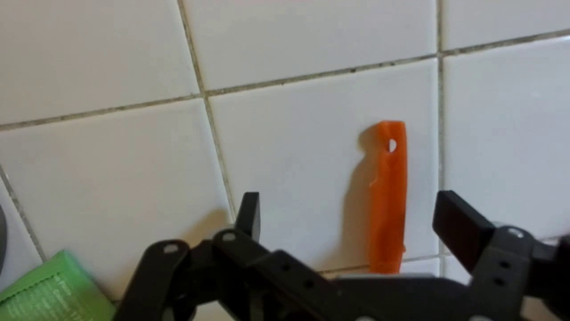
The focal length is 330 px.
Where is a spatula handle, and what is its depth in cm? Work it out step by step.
Position in the image: (388, 200)
Opposite edges: (370, 197), (405, 197)
Size in pixels = 405 - 370 = 35 px
Actual size ≈ 1.7 cm
Depth = focal length × actual size / size in pixels = 330 × 1.7 / 35 = 16.0 cm
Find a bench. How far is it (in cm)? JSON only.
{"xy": [290, 147], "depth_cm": 16.4}
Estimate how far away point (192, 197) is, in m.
0.173
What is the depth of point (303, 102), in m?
0.156
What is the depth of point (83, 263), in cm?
18.7
